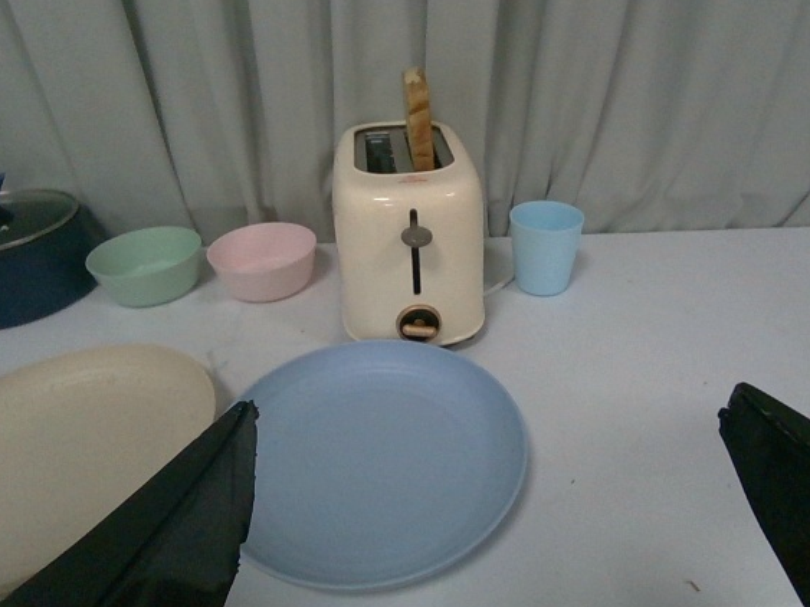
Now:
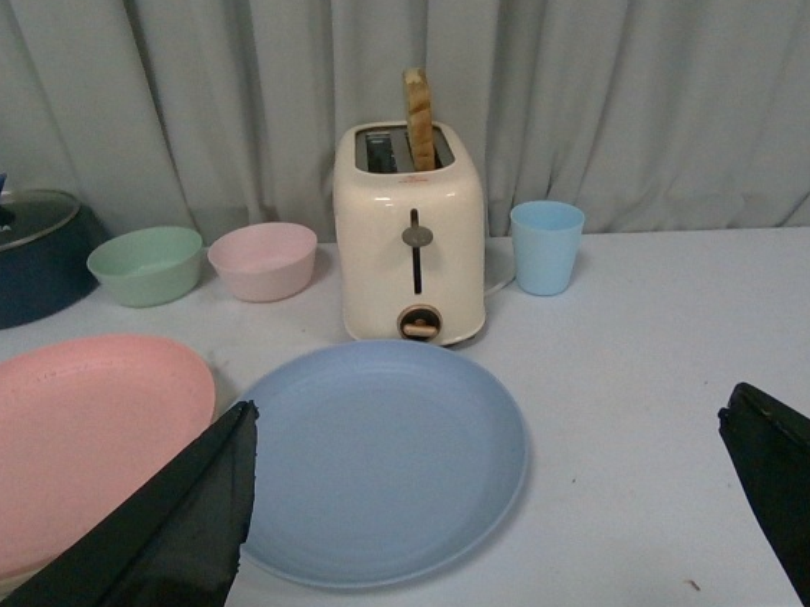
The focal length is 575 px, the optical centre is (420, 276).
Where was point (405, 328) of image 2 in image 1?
[404, 329]
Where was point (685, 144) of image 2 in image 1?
[685, 144]
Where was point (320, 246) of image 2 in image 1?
[319, 246]
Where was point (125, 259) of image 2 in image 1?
[124, 259]
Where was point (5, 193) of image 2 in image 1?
[3, 193]
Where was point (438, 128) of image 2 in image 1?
[437, 128]
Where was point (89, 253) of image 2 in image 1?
[88, 253]
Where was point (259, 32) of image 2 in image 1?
[258, 31]
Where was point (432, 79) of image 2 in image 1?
[431, 79]
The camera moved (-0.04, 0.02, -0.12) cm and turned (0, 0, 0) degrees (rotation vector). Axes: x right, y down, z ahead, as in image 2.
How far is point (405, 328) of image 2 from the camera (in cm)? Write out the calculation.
Same point in image 1: (404, 329)
Lens distortion: small
Corrected for the turn = (404, 329) rotated by (0, 0, 0) degrees = (404, 329)
Disparity in x = 404 - 405 = -1 px, too small to triangulate
Estimated depth: about 50.0 cm
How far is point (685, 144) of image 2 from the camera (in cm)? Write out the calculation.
Same point in image 1: (685, 144)
Lens distortion: small
Corrected for the turn = (685, 144) rotated by (0, 0, 0) degrees = (685, 144)
Disparity in x = 685 - 685 = 0 px, too small to triangulate
Estimated depth: about 66.6 cm
